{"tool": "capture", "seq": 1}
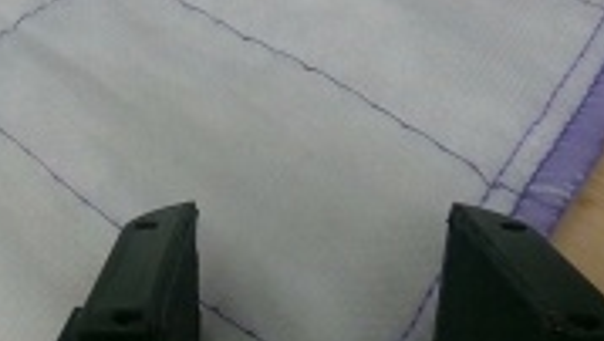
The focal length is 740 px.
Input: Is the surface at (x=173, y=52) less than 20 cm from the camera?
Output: yes
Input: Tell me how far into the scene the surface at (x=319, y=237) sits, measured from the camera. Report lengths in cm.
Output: 12.0 cm
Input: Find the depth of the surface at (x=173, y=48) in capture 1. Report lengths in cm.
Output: 14.0 cm
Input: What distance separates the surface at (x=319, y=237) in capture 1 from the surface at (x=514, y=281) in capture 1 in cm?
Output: 4.9 cm
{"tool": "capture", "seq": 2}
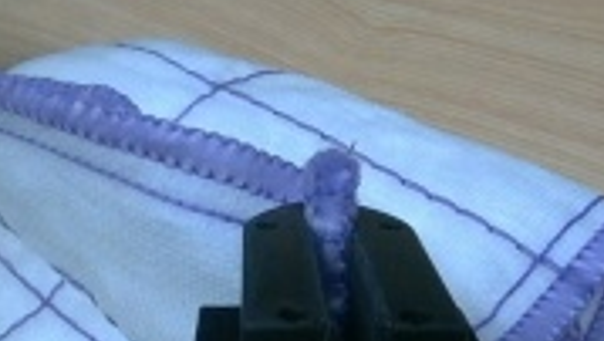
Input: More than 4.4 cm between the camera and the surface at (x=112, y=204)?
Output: yes
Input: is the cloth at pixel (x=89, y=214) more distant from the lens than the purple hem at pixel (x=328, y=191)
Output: yes
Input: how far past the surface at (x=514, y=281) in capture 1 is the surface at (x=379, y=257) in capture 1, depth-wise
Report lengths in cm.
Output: 4.4 cm
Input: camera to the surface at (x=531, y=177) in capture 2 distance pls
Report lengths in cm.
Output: 15.6 cm
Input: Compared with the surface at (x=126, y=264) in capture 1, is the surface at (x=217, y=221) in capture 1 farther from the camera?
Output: yes
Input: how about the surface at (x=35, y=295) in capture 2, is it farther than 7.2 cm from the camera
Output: yes
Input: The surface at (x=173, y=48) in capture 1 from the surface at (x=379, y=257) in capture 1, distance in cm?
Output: 5.7 cm
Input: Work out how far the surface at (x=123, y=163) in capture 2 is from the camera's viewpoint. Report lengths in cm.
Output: 10.7 cm
